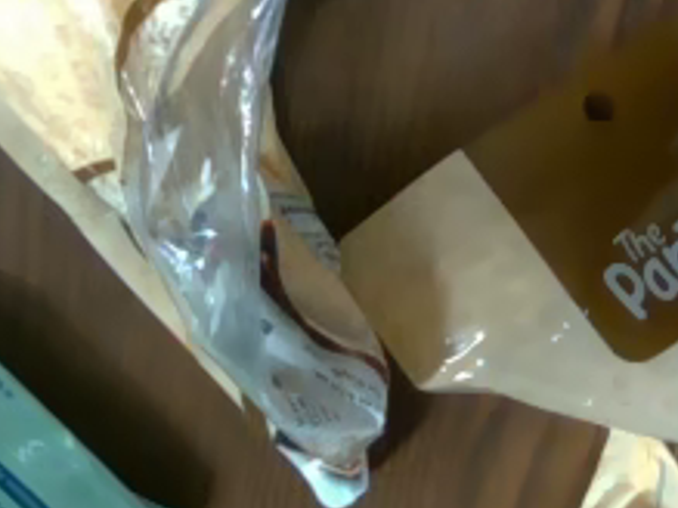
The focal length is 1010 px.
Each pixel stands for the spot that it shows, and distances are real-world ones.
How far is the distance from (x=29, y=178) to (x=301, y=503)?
0.126 m

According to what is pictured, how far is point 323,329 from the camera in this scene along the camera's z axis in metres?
0.218

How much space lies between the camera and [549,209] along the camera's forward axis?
246 mm

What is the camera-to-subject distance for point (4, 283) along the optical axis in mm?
261

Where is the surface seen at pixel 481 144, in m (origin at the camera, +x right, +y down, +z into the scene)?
(0.035, -0.028, 0.253)

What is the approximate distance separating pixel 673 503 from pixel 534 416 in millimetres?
44

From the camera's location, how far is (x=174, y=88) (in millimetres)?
199

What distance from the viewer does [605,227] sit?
24.5 centimetres

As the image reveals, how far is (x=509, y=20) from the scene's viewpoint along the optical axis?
0.259 meters

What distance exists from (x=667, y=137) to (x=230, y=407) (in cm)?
13.7

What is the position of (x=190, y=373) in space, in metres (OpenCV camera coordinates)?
(-0.042, 0.033, 0.281)

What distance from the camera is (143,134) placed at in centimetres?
20.4

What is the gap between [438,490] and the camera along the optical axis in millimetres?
310

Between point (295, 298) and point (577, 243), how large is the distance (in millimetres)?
72

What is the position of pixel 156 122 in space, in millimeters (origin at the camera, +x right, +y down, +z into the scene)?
(-38, -27, 202)

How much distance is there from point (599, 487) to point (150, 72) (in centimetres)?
19.0

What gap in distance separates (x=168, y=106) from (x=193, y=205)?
2.1cm

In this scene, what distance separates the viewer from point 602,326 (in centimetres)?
24.0
